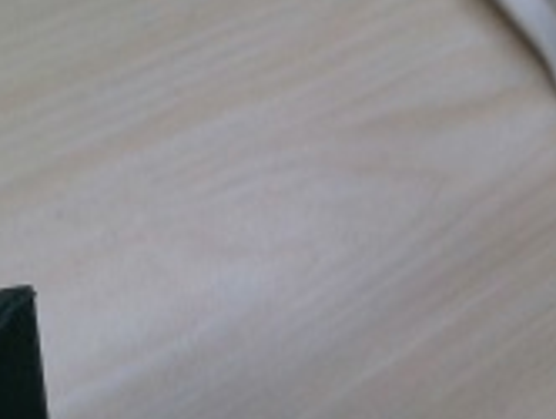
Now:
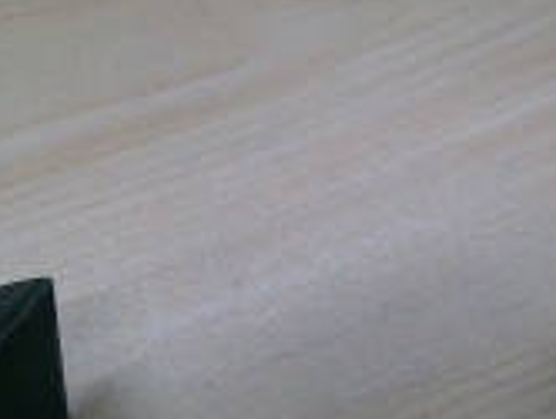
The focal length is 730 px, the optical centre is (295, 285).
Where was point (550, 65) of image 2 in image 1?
[438, 293]
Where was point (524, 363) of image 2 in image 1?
out of view
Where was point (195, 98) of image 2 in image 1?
[165, 361]
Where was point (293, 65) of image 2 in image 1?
[237, 319]
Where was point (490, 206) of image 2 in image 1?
out of view
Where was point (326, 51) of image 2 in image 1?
[262, 303]
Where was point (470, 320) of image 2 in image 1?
out of view
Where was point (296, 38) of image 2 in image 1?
[237, 293]
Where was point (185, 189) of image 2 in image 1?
out of view
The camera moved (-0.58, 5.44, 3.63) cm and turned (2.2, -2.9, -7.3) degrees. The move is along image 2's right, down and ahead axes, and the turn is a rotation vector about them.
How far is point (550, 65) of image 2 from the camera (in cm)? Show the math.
Match in image 1: (438, 293)
Lens distortion: small
With the camera's turn undone = (438, 293) rotated by (-2.2, 2.9, 7.3) degrees = (473, 342)
Disparity in y = 342 - 65 = 277 px
Pixels from centre = 342 - 285 = 57 px
Depth = (focal length · move down - pixels from centre · move ahead) / disparity = (730 · 5.44 - 57 · 3.63) / 277 = (3971.2 - 206.91) / 277 = 3764.29 / 277 = 13.6 cm
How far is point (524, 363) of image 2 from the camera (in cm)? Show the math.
Match in image 1: out of view, so can't triangulate
Estimated depth ≈ 11.0 cm
